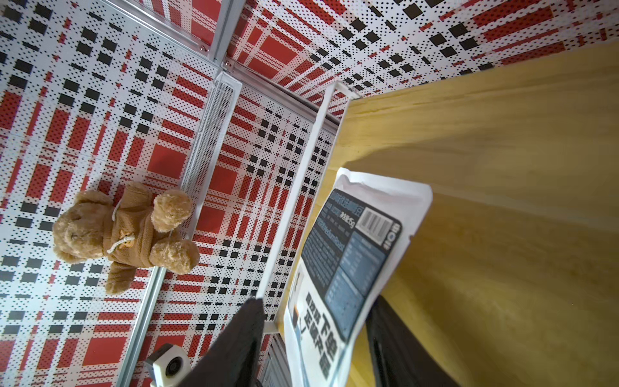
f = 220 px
[request] how far away is pixel column 120, row 119 from the camera in this shot
In m, please. Digits only.
[reply] 0.517
[request] how far away is pixel column 234, row 369 from the camera in this shot
In m, please. Digits only.
[reply] 0.067
[request] how far away is pixel column 474, row 115 from the camera in this shot
In m, please. Digits only.
[reply] 0.103
[request] how far away is pixel column 78, row 313 from the camera in this shot
In m, please. Digits only.
[reply] 0.525
[request] how far away is pixel column 364, row 316 from the camera in this shot
In m, please. Digits only.
[reply] 0.085
[request] how far away is pixel column 568, row 130 from the camera in this shot
In m, please. Digits only.
[reply] 0.075
[request] How far away does pixel column 526, row 164 sit from the point where this was shot (m)? Digits only.
[reply] 0.081
